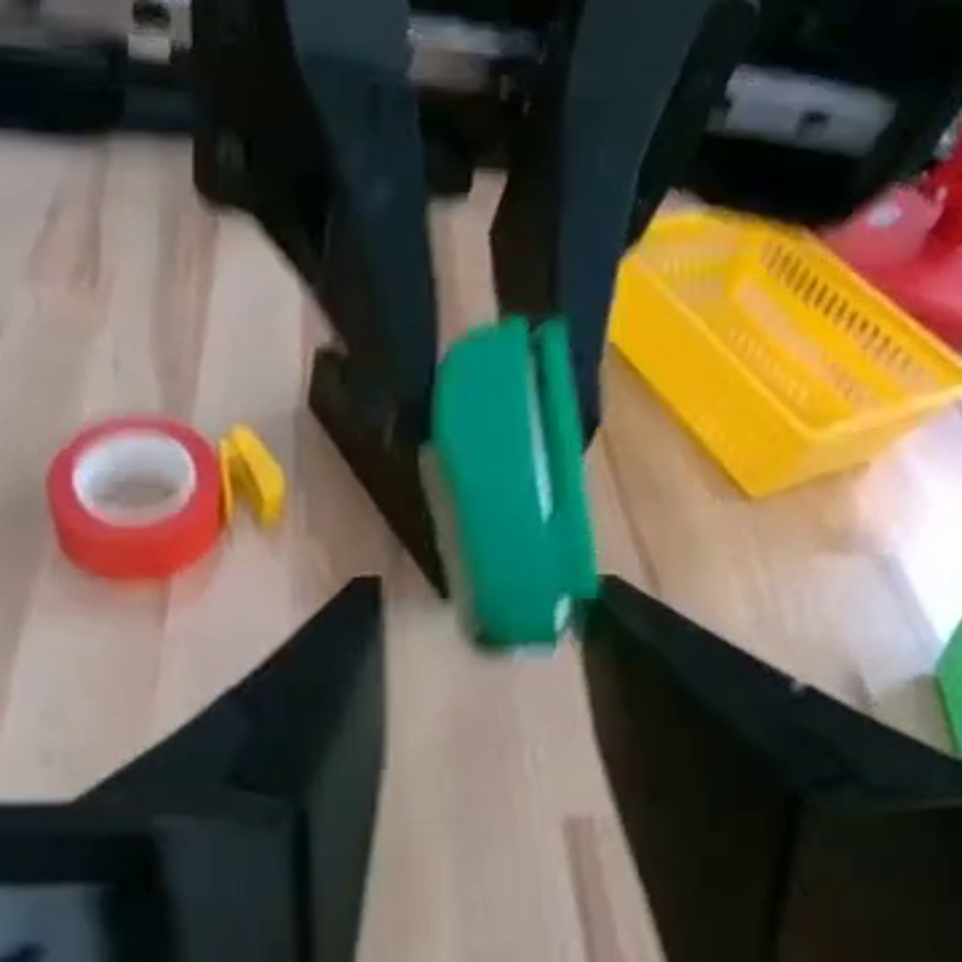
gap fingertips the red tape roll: 22 centimeters.
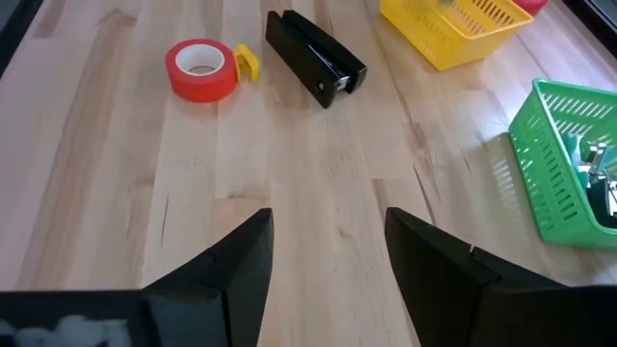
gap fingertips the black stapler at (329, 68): 22 centimeters.
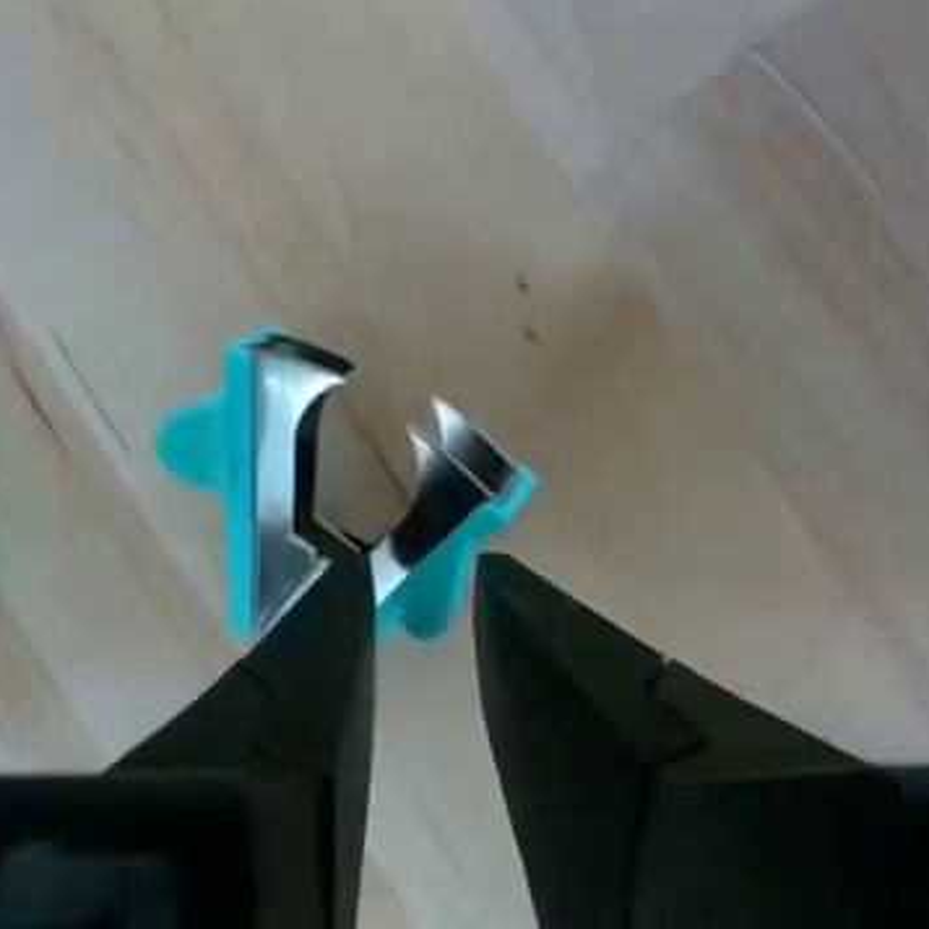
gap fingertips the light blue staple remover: 3 centimeters.
